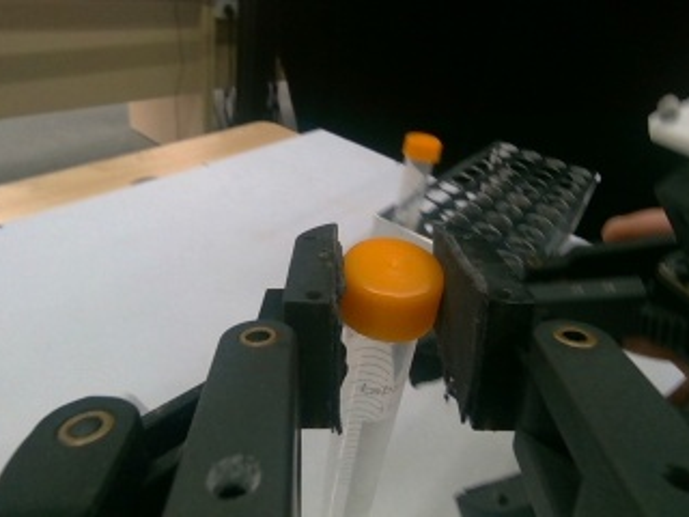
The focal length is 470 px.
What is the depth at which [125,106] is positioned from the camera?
2394 mm

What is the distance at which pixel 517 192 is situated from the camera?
370 mm

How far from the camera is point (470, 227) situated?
12.36 inches

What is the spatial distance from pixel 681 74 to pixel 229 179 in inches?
32.53

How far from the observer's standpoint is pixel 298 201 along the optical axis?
46.2cm

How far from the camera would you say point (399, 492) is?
23.2 centimetres

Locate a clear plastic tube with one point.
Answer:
(392,291)

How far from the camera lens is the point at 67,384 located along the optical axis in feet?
0.827

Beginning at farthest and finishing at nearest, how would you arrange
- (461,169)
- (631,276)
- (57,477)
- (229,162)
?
(229,162), (461,169), (631,276), (57,477)

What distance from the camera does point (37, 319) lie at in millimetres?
286

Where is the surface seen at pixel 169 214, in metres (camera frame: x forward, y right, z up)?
(0.409, -0.154, 0.039)

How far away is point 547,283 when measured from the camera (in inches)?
7.31

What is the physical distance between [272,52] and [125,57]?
0.484m

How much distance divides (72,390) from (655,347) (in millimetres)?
274

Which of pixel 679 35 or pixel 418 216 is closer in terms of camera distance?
pixel 418 216

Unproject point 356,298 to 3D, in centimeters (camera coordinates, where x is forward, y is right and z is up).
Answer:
(9.7, 0.2, -0.8)

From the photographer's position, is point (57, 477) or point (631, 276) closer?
point (57, 477)

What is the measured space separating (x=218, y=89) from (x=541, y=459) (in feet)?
6.288
